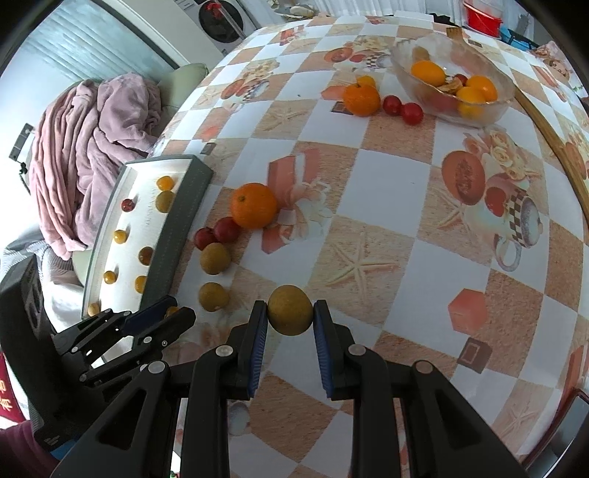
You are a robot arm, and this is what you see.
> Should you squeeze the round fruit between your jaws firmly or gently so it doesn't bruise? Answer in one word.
Gently
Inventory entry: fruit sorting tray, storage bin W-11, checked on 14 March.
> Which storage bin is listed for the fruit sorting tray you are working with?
Bin W-11
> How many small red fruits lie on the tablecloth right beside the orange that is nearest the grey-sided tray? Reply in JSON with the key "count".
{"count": 2}
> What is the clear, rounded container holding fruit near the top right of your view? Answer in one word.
Bowl
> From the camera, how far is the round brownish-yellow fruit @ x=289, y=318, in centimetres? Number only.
11.0
